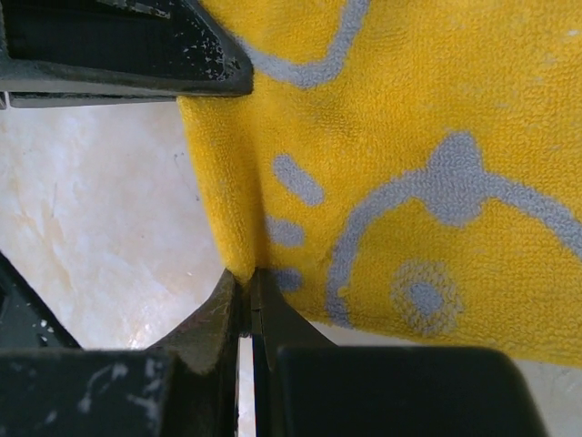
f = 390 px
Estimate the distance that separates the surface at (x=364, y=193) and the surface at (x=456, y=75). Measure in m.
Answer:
0.043 m
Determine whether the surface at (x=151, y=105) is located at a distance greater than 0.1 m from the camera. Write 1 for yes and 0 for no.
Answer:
1
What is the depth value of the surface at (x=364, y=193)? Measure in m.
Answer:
0.130 m
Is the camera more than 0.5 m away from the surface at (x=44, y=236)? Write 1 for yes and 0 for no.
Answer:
0
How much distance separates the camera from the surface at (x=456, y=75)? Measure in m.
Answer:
0.115 m
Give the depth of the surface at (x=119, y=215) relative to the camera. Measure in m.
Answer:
0.187 m
